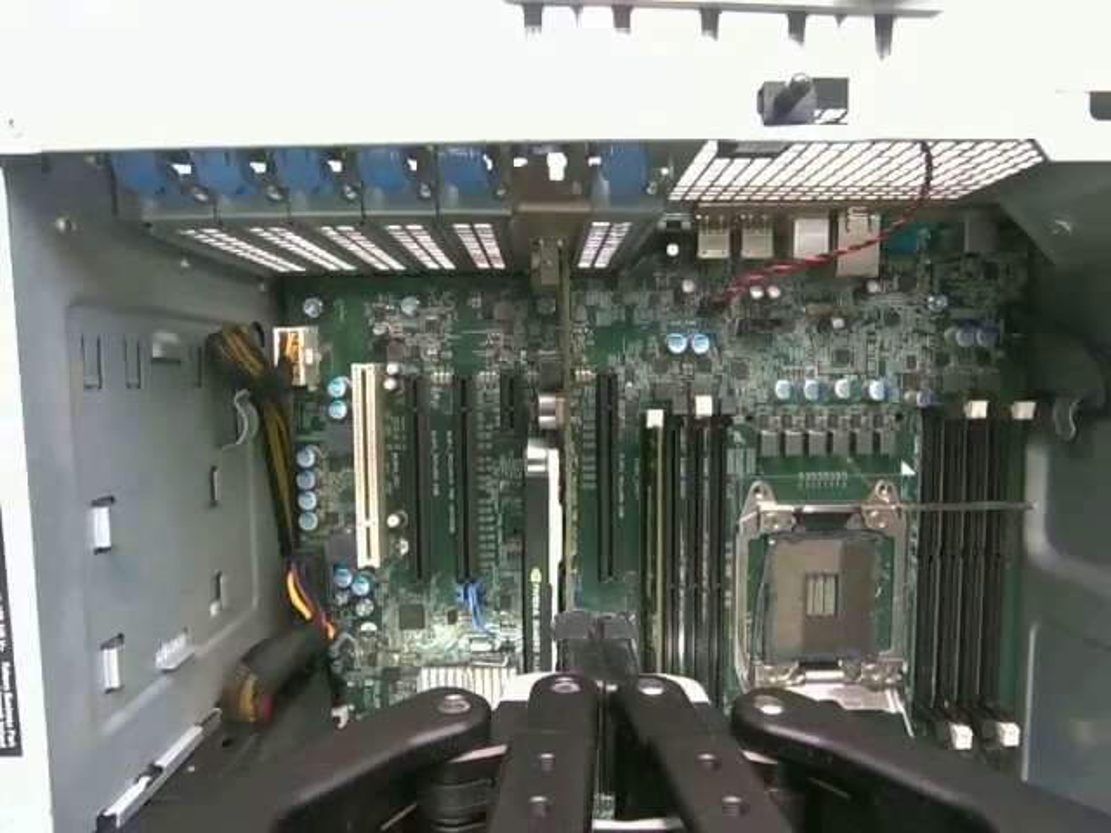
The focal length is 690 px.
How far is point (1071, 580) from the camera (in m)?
0.279
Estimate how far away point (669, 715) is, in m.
0.101
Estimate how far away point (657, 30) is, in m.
0.305
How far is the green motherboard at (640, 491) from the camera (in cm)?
30.3
